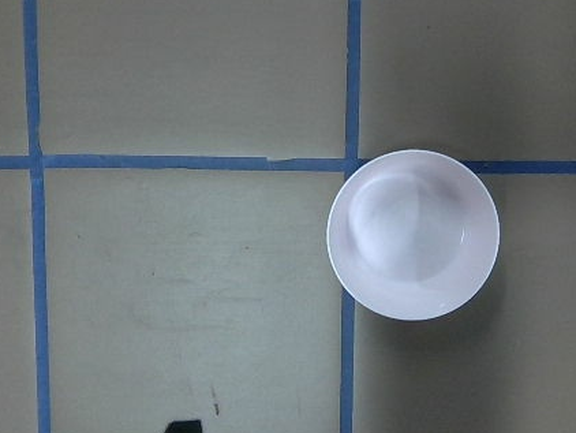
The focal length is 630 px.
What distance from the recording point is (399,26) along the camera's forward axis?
0.458m

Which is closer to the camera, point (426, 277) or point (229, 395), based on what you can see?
point (426, 277)

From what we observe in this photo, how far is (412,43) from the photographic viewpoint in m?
0.458

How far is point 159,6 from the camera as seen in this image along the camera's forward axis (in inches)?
18.74

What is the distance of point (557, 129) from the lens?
0.454 metres

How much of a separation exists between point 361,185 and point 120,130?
0.614ft

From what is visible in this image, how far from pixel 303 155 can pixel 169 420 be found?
0.779 feet

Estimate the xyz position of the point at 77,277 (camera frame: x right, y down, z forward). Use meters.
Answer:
(-0.164, 0.048, 0.512)

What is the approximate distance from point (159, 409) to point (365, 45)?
1.072 ft

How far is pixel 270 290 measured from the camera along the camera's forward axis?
1.625 feet

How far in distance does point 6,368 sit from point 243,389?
0.191 m

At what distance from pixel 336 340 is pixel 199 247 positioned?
0.421 ft

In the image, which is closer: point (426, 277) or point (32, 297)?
point (426, 277)

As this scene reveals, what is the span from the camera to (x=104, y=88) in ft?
1.604

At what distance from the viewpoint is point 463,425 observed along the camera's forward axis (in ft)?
1.616

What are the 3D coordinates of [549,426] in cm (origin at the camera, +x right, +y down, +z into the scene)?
(20.5, 16.6, 48.5)

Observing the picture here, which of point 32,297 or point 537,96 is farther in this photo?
point 32,297

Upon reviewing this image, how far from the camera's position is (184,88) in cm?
48.2

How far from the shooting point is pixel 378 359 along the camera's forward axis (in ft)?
1.618

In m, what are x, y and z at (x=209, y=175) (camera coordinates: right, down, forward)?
(-0.059, -0.031, 0.489)

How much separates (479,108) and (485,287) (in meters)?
0.137
